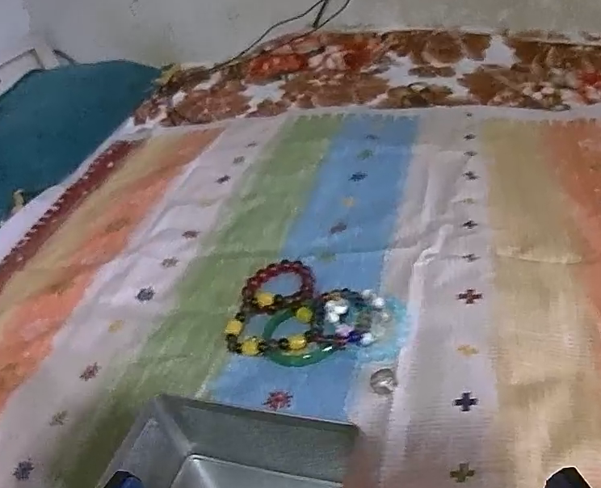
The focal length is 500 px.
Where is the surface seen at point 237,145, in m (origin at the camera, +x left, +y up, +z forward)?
(0.103, 0.162, 0.793)

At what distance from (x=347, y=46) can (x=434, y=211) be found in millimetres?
641

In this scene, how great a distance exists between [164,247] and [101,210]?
0.208 m

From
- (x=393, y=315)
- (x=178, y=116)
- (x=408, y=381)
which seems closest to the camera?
(x=408, y=381)

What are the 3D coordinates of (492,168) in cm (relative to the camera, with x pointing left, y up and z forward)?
(-23.9, 10.3, 59.7)

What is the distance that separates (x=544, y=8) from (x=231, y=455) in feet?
3.334

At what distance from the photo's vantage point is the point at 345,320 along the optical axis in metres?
0.405

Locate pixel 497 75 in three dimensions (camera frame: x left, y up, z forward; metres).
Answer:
(-0.349, 0.327, 0.838)

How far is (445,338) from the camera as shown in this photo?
37.6cm

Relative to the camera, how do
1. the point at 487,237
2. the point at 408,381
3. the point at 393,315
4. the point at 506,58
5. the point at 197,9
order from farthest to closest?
the point at 197,9 → the point at 506,58 → the point at 487,237 → the point at 393,315 → the point at 408,381

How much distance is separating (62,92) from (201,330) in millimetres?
801

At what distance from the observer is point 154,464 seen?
292mm

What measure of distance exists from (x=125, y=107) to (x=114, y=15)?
1.143 ft

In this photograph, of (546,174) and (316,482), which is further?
(546,174)

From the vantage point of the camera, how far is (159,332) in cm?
45.4

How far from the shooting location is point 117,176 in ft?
2.687

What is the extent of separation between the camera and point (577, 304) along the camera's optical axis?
14.85 inches

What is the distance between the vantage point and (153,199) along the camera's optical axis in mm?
699

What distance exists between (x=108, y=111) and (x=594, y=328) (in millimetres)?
985

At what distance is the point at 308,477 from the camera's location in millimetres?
294

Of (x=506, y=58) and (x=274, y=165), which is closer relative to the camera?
(x=274, y=165)

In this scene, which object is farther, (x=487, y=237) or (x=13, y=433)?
(x=487, y=237)

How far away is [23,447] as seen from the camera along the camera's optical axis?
1.166ft
